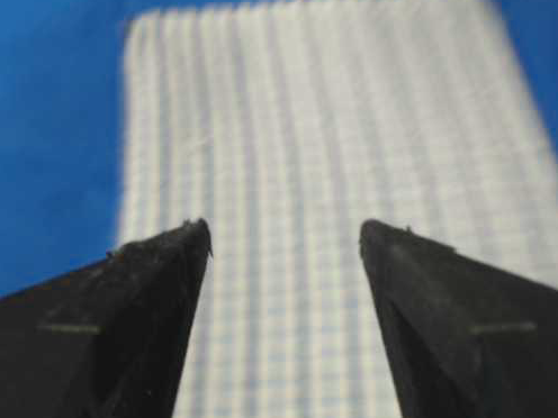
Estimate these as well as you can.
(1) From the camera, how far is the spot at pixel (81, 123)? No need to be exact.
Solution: ~47 centimeters
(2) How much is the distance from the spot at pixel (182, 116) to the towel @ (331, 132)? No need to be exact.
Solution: ~10 centimeters
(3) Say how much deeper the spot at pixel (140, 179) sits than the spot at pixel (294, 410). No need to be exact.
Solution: ~8 centimeters
